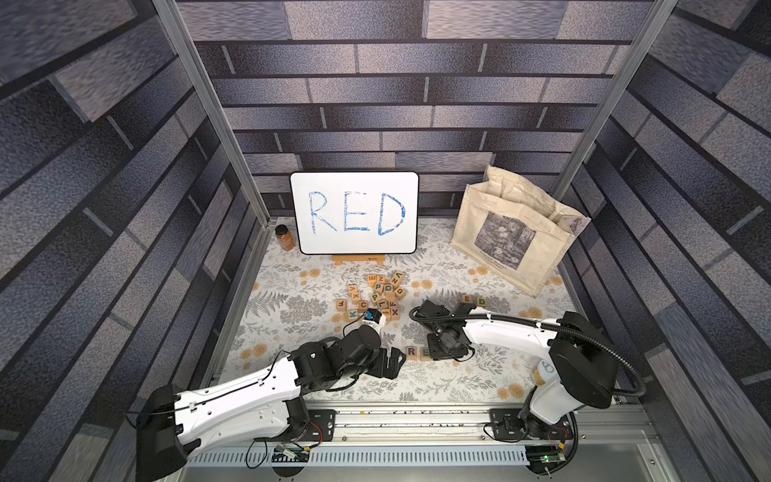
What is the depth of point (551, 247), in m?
0.85
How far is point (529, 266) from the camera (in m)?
0.92
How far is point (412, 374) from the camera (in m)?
0.84
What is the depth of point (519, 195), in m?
0.98
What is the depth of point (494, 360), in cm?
86.6
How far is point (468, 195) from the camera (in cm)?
94.3
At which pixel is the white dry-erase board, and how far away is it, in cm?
(338, 212), 98.4 cm
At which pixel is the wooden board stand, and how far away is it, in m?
(380, 259), 1.058 m
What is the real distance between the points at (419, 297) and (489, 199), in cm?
39.7
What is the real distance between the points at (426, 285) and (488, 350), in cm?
28.7
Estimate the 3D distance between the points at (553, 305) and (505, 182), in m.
0.44
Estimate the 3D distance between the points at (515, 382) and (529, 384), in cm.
3.9
